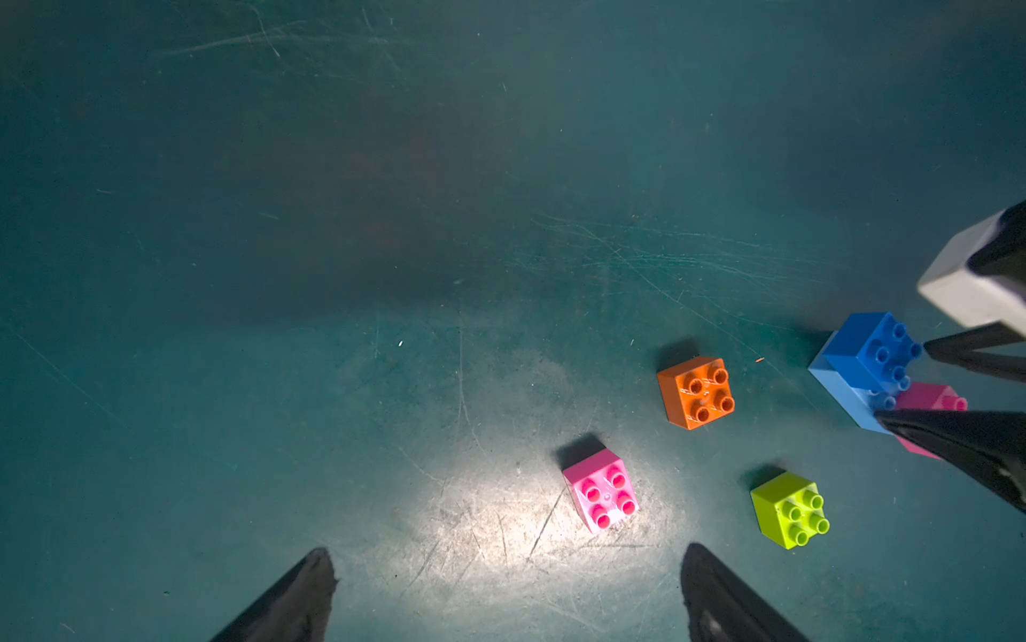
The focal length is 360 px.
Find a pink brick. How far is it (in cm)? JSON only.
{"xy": [600, 484], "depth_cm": 19.8}
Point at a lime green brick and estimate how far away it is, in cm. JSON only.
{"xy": [789, 500], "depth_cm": 22.3}
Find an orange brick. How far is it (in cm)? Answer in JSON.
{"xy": [692, 384], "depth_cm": 20.1}
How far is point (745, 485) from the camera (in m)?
0.24
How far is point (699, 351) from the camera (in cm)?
22.4
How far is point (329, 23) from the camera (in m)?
0.18
